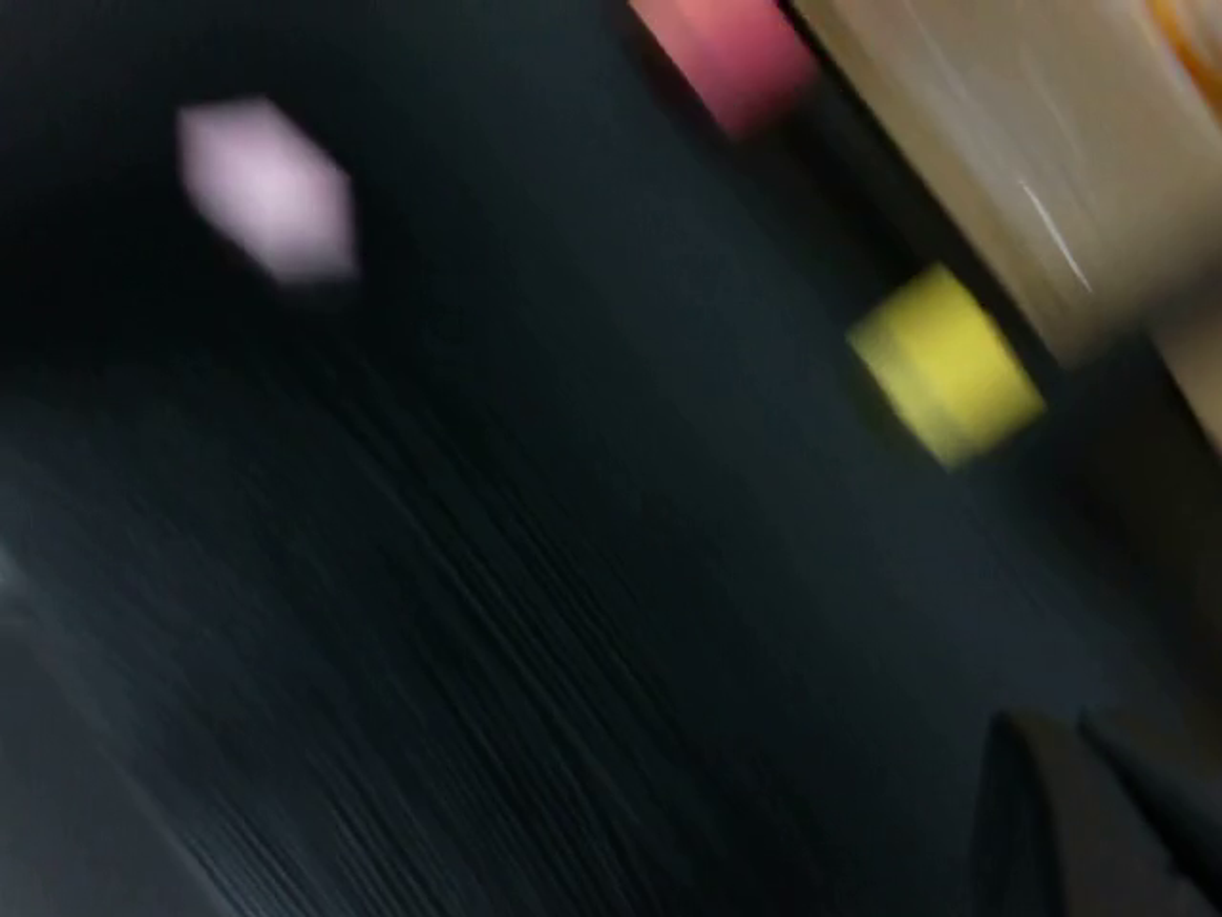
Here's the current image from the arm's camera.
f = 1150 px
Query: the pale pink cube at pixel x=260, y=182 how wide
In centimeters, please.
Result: 5.4 centimeters.
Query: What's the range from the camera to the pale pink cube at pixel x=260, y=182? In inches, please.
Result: 19.0 inches.
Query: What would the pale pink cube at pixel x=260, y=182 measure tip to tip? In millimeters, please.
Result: 100 millimeters.
